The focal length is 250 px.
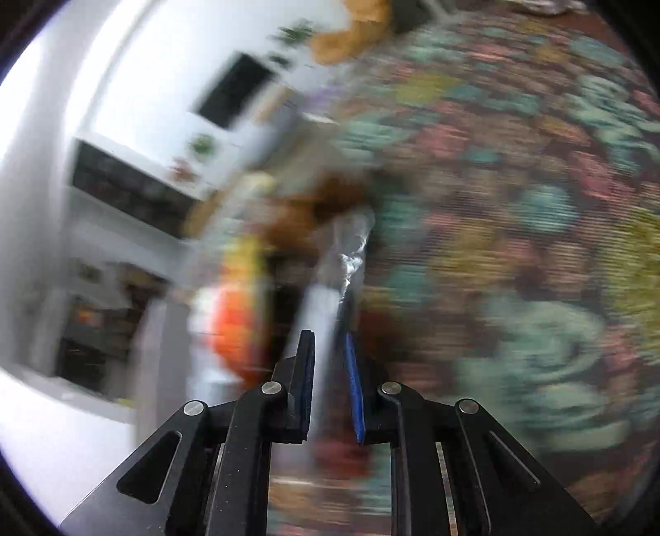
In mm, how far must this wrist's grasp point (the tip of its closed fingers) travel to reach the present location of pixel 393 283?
79

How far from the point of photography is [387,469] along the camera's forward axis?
0.416ft

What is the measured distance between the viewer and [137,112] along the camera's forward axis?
1902 mm

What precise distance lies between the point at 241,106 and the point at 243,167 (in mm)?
750

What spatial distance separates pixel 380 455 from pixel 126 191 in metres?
3.782

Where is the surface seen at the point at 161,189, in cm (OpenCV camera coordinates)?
(-209.0, -107.3, 263.0)

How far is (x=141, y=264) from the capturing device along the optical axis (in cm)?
357.0

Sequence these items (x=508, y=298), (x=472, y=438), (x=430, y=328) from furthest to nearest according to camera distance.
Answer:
1. (x=430, y=328)
2. (x=508, y=298)
3. (x=472, y=438)

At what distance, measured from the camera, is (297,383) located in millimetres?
81

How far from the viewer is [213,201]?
8.695ft

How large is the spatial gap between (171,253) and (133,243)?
78.4cm

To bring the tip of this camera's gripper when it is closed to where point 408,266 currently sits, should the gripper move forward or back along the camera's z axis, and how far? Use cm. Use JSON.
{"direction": "forward", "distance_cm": 5.0}

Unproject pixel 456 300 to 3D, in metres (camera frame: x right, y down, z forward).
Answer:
(0.081, 0.017, 0.144)

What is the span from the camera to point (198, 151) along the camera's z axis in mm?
2501

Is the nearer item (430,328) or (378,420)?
(378,420)

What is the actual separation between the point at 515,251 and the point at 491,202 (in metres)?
0.042

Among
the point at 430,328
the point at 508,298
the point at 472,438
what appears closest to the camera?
the point at 472,438

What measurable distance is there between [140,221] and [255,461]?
12.995 feet

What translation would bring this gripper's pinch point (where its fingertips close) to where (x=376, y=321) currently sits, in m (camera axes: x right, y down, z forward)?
(0.036, -0.001, 0.053)

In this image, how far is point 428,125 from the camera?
213 millimetres

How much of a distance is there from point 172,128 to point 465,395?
3.296m

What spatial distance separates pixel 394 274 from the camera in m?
0.186

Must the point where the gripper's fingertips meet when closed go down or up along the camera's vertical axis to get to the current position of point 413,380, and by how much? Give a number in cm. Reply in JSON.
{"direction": "down", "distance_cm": 3.1}

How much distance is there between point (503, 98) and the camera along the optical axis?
15.1 centimetres

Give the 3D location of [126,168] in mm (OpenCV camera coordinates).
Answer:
(-2498, -1318, 2253)

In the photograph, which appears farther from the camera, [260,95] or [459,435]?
[260,95]

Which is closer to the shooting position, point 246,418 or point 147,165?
point 246,418
